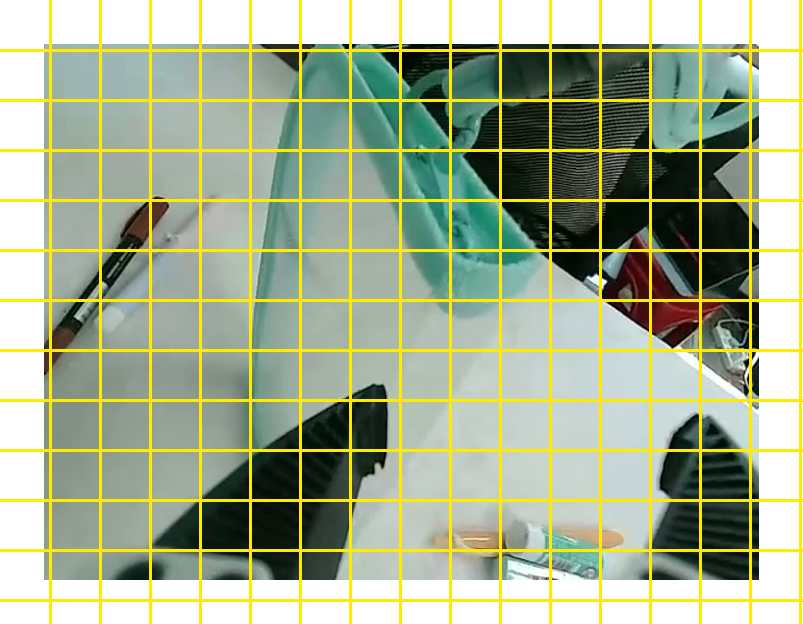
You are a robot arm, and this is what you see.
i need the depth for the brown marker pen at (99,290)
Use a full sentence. The brown marker pen at (99,290) sits 30.7 centimeters from the camera.
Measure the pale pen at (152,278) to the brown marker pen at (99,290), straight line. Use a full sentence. The segment joining the pale pen at (152,278) and the brown marker pen at (99,290) has a length of 3.0 centimeters.
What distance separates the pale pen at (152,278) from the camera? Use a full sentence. Measured from the camera, the pale pen at (152,278) is 32.9 centimeters away.
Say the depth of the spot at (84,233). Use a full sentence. The range from the camera to the spot at (84,233) is 32.6 centimeters.
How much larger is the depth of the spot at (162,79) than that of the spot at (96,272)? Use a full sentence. In this image, the spot at (162,79) is behind the spot at (96,272) by roughly 11.3 centimeters.
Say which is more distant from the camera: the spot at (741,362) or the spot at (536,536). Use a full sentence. Between the spot at (741,362) and the spot at (536,536), the one lying at greater depth is the spot at (741,362).
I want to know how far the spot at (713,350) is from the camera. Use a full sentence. The camera sees the spot at (713,350) at a depth of 206.4 centimeters.
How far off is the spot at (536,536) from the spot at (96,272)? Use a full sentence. Taking depth into account, the spot at (96,272) and the spot at (536,536) are 29.0 centimeters apart.
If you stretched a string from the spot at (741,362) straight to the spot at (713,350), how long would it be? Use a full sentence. Between the spot at (741,362) and the spot at (713,350), the distance is 10.7 centimeters.
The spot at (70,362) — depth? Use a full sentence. Looking through the camera, the spot at (70,362) is about 28.3 centimeters away.
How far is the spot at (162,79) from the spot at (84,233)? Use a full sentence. The spot at (84,233) lies at a distance from the spot at (162,79) of about 16.8 centimeters.
